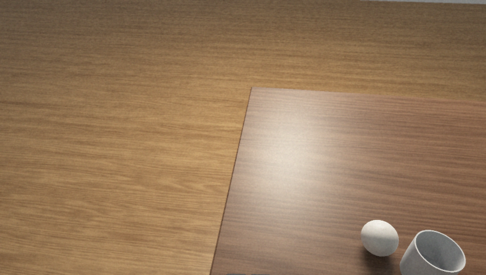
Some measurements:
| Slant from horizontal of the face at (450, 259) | 89° |
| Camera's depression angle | 39° |
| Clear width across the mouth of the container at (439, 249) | 3 cm |
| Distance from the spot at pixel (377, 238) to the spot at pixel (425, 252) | 5 cm |
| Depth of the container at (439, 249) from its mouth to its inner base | 3 cm |
